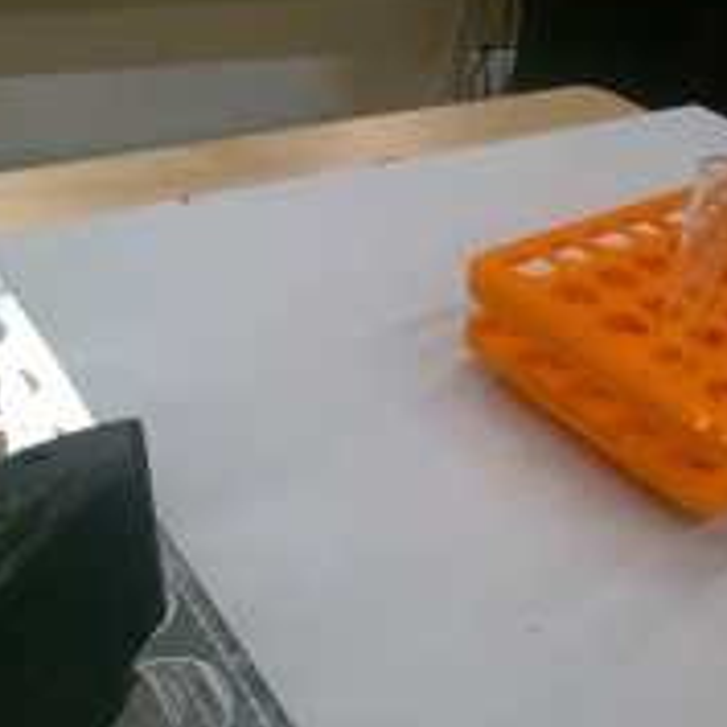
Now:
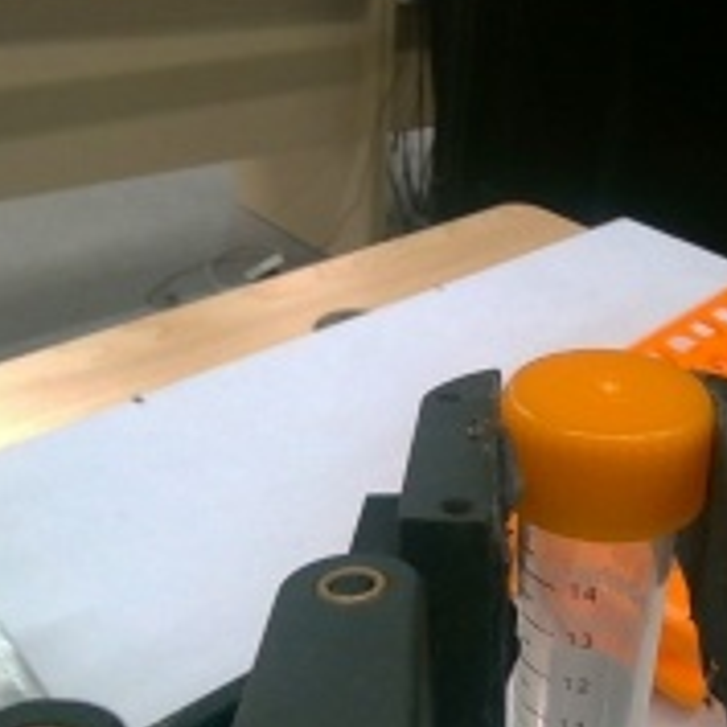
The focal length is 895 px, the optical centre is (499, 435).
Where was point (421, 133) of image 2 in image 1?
[505, 52]
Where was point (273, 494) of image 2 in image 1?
[306, 293]
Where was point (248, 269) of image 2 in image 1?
hidden
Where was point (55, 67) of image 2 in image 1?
out of view
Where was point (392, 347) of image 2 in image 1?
[442, 186]
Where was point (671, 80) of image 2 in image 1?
out of view
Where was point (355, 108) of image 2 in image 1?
[440, 14]
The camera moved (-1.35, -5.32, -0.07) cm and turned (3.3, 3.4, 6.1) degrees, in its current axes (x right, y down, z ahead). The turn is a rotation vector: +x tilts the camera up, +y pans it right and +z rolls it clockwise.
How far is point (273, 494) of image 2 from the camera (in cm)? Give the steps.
Same point in image 1: (306, 293)
Lens distortion: small
Without the rotation = (306, 293) rotated by (-3.3, -3.4, -6.1) degrees = (240, 368)
Disparity in y = 368 - 494 = -126 px
Pixels from centre = 368 - 435 = -67 px
Depth = (focal length * move down - pixels from centre * move ahead) / disparity = (895 * (-5.32) - (-67) * (-0.07)) / (-126) = (-4761.4 - 4.69) / (-126) = -4766.09 / (-126) = 37.8 cm
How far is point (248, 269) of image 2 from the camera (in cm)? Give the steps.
Same point in image 1: hidden, so can't triangulate
Depth by eye: about 203.9 cm
